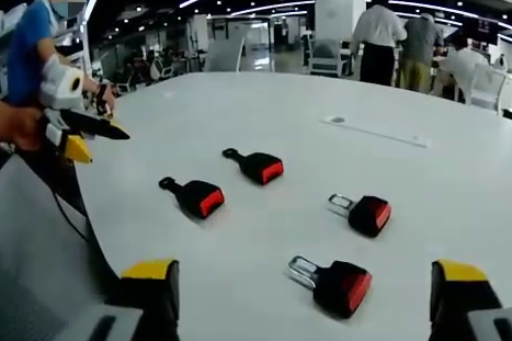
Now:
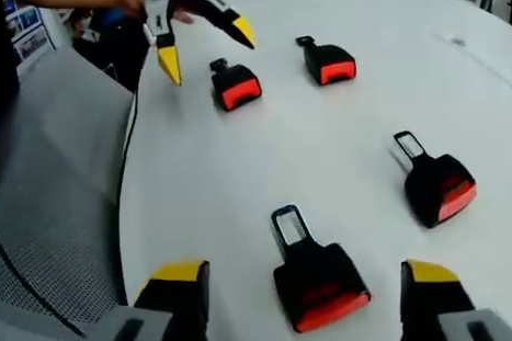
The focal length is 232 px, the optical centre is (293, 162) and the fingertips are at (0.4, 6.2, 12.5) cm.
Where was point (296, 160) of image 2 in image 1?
[276, 234]
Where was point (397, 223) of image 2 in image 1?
[355, 242]
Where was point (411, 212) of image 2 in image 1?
[359, 233]
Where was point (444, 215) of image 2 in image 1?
[379, 225]
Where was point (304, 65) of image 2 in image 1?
[240, 172]
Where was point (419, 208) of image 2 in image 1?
[363, 230]
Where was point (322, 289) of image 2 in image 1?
[347, 280]
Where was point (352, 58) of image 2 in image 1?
[278, 159]
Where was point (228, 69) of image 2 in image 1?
[185, 186]
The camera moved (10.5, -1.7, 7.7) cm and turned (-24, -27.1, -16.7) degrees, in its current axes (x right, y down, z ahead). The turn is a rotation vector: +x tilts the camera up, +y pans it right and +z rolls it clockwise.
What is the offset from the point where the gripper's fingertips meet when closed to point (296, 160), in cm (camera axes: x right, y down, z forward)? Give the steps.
Match in image 1: (276, 234)
Lens distortion: small
Corrected for the turn = (276, 234) rotated by (24, 27.1, 16.7) degrees = (383, 144)
Parallax in x = 383 − 296 = 87 px
Pixels from centre = 383 − 293 = 90 px
Depth = (focal length × move right − pixels from centre × move ahead) ÷ parallax = (232 × 10.5 − 90 × 7.7) ÷ 87 = (2436 − 693) ÷ 87 = 1743 ÷ 87 = 20.0 cm
Right of the camera = (x − centre x) × depth ÷ focal length = (296 − 293) × 20.0 ÷ 232 = 0.3 cm
Down from the camera = (y − centre y) × depth ÷ focal length = (160 − 162) × 20.0 ÷ 232 = -0.2 cm
From the fingertips = (right, down, depth) − fingertips = (0.3, -0.2, 20.0) − (0.4, 6.2, 12.5) = (-0.1, -6.4, 7.5) cm
Would the fingertips close on that exact spot? no
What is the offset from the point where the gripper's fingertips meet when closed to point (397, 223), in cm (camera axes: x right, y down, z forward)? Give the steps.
Match in image 1: (355, 242)
Lens distortion: too large to triangulate
Depth by eye ≈ 16.0 cm
Right of the camera ≈ 7.9 cm
Down from the camera ≈ 4.6 cm
From the fingertips = (right, down, depth) − fingertips = (7.9, 4.6, 16.0) − (0.4, 6.2, 12.5) = (7.5, -1.6, 3.5) cm
Would the fingertips close on that exact spot? no
